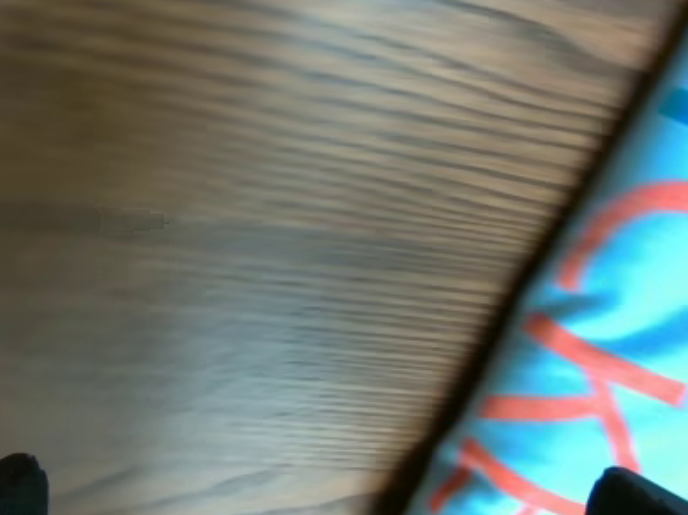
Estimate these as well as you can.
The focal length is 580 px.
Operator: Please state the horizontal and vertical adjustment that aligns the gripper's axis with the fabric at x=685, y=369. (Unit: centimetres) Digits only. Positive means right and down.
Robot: +12.6, +4.0
